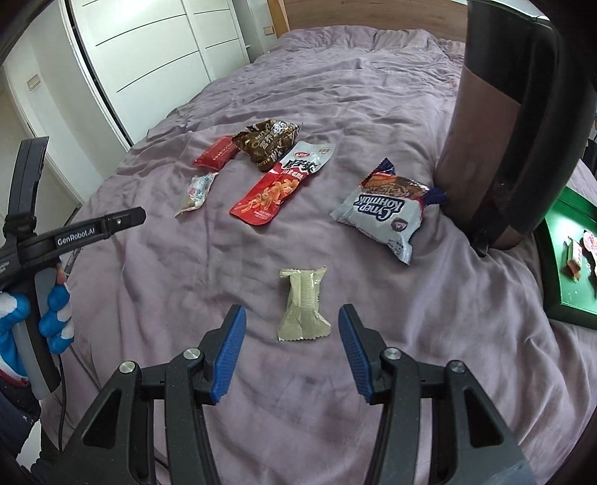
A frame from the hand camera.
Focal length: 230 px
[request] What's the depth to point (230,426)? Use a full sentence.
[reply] From where the picture was taken, point (230,426) is about 12.6 cm away.
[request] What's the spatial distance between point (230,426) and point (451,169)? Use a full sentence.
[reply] In the real scene, point (230,426) and point (451,169) are separated by 29.9 cm, point to point.
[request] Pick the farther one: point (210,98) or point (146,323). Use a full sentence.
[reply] Of point (210,98) and point (146,323), the one sitting further away is point (210,98).
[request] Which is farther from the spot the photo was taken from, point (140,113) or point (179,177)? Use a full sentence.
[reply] Measured from the camera, the farther of point (140,113) and point (179,177) is point (140,113).
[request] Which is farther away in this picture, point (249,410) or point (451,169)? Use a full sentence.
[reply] Of the pair point (249,410) and point (451,169), the one farther out is point (451,169).
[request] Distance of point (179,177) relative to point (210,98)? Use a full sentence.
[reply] The direct distance between point (210,98) and point (179,177) works out to 43.0 cm.
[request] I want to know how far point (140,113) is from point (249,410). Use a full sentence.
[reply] The distance separating point (140,113) and point (249,410) is roughly 119.8 cm.
